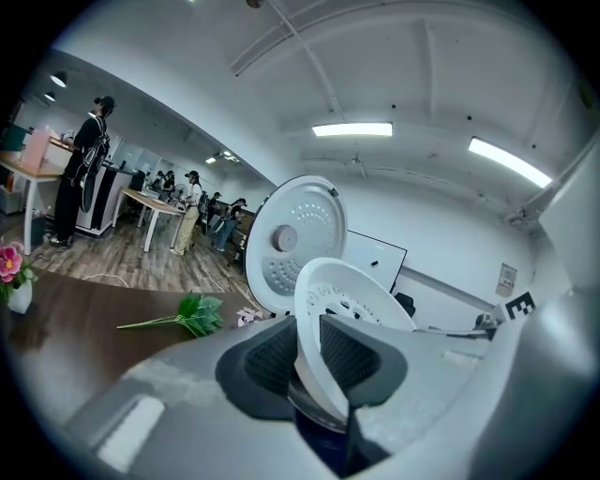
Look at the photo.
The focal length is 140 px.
**The tray at column 349, row 291 — depth?**
17.3 centimetres

**What depth would a depth sensor at the camera report for the point at column 239, row 262?**
333.9 centimetres

**How far back from the lens is the point at column 374, row 120?**
162.1 centimetres

**Distance of the point at column 264, row 270 from the lens?**
20.8 centimetres

